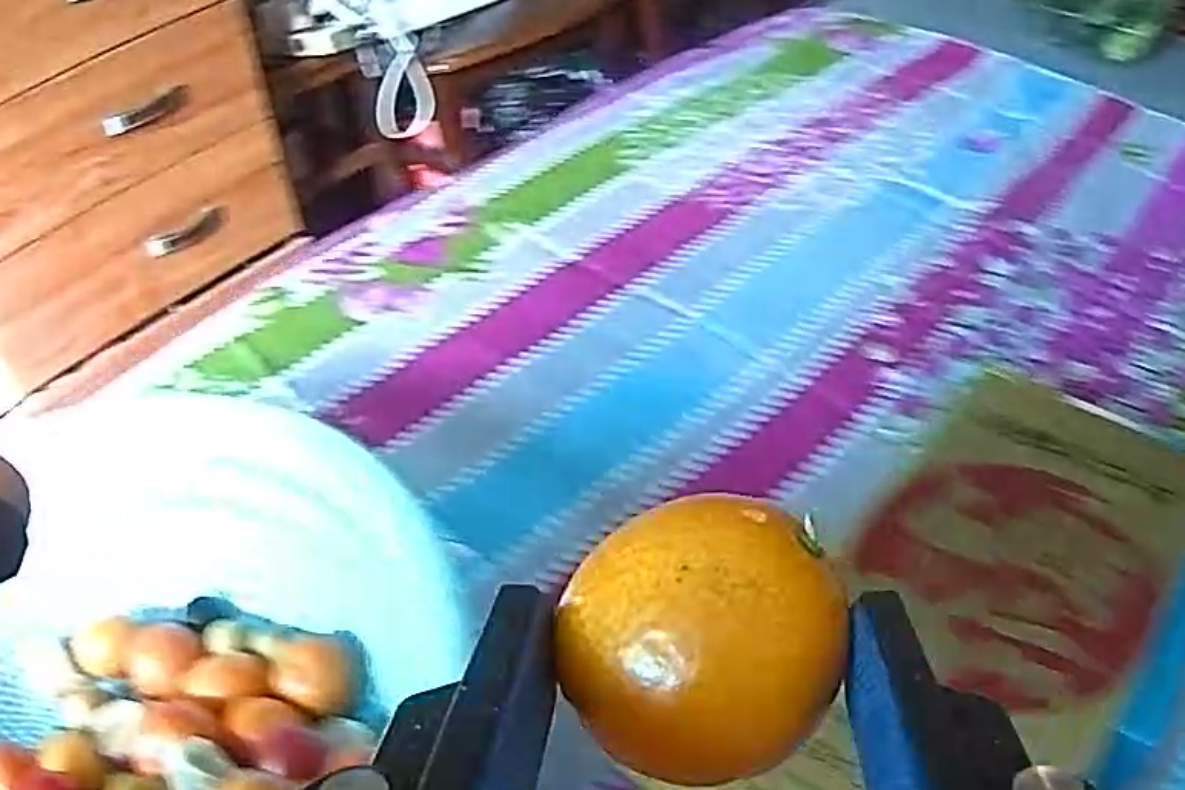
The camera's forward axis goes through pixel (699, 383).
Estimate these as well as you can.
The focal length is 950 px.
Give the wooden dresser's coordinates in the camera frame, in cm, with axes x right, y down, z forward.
(-81.7, -27.1, 86.9)
